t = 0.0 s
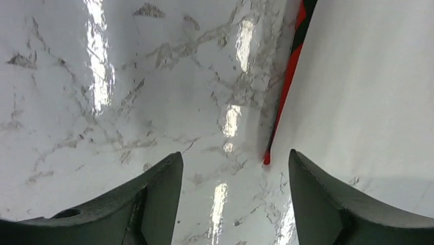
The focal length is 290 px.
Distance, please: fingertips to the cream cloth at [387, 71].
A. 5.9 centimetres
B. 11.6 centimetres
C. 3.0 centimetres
B
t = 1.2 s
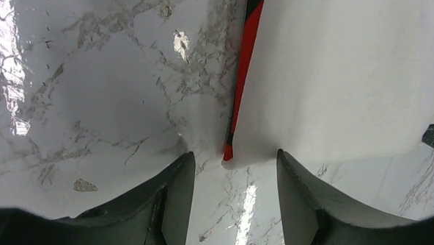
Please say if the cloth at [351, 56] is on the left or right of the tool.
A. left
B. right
B
